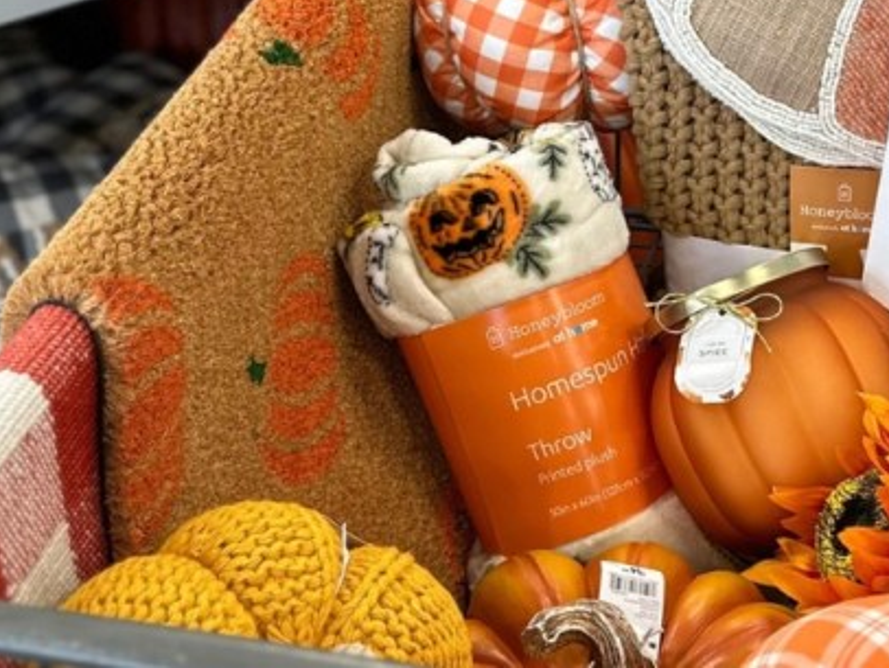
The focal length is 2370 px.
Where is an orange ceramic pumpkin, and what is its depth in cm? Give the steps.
Location: (782, 410)
Endpoints: (686, 509), (881, 307)
Span in the image = sqrt((881 - 686)**2 + (509 - 307)**2) = 281 px
True span ~ 15.7 cm
Distance from the camera = focal length * true span / span in the image = 2370 * 15.7 / 281 = 132.4 cm
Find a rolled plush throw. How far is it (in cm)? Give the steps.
Location: (524, 338)
Endpoints: (441, 136), (603, 548)
Span in the image = sqrt((603 - 441)**2 + (548 - 136)**2) = 443 px
True span ~ 25.0 cm
Distance from the camera = focal length * true span / span in the image = 2370 * 25.0 / 443 = 133.7 cm
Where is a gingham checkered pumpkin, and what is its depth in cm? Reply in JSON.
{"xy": [526, 22], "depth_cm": 138.5}
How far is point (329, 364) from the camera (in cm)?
132.5
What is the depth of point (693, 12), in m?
1.354
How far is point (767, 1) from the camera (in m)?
1.332
